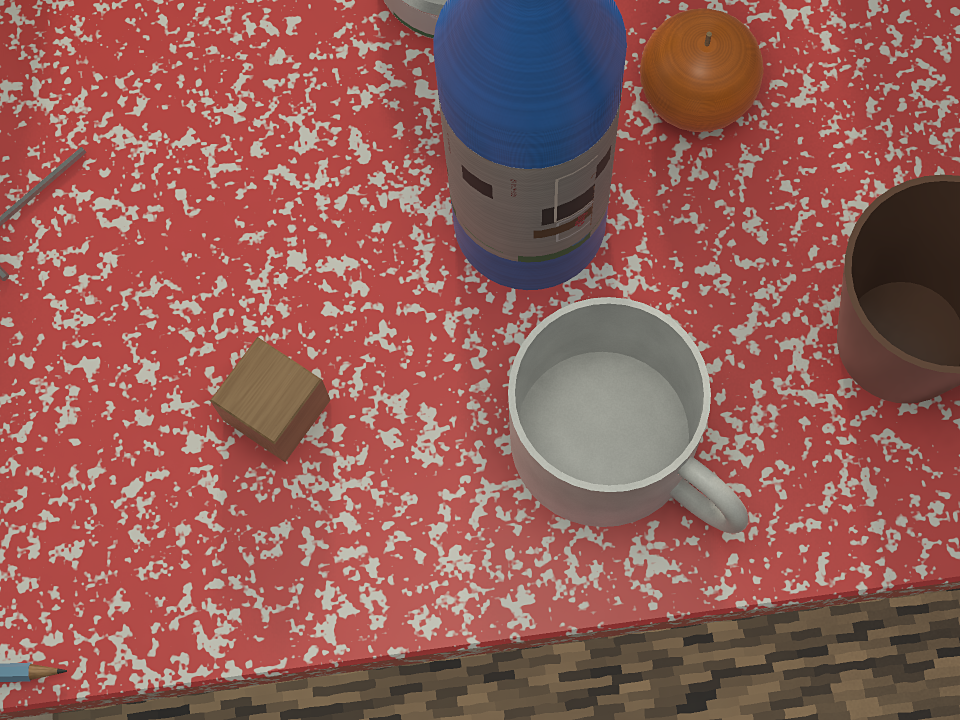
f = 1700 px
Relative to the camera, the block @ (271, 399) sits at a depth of seventy-eight centimetres.
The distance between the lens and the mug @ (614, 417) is eighty-one centimetres.
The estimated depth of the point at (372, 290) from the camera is eighty-four centimetres.
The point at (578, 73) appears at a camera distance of sixty-four centimetres.
